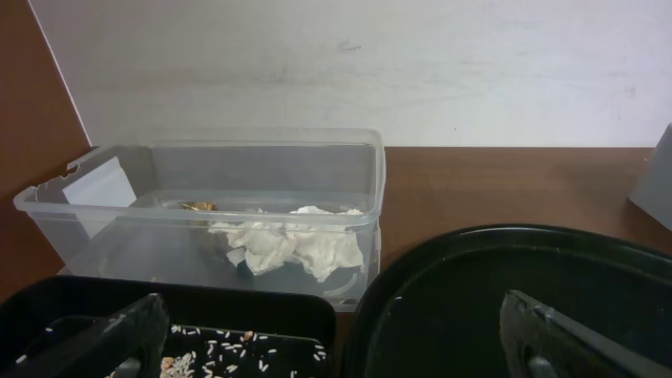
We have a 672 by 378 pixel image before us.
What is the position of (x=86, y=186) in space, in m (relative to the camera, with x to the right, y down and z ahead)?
(-0.264, -0.004, 0.357)

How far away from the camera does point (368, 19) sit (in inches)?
20.51

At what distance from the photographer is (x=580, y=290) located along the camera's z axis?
31.6 cm

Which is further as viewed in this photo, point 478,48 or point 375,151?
point 478,48

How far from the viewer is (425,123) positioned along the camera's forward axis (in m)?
0.59

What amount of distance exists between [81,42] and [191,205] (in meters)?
0.40

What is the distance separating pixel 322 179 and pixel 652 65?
53.8cm

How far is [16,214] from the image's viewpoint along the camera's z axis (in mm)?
475

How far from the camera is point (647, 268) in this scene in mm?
328

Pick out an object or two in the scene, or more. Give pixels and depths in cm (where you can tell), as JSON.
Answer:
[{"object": "napkin", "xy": [294, 244], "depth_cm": 34.4}, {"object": "foil", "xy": [197, 206]}]

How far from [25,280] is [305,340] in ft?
1.07

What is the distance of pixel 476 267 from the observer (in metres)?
0.35

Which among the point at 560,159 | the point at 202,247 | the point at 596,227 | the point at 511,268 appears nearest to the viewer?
the point at 202,247

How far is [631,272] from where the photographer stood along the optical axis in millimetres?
332

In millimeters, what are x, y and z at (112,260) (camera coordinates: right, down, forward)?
(-206, 65, 312)

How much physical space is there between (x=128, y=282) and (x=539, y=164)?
577 mm

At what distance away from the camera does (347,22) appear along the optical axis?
52.6 cm

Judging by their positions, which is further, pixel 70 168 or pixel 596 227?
pixel 596 227
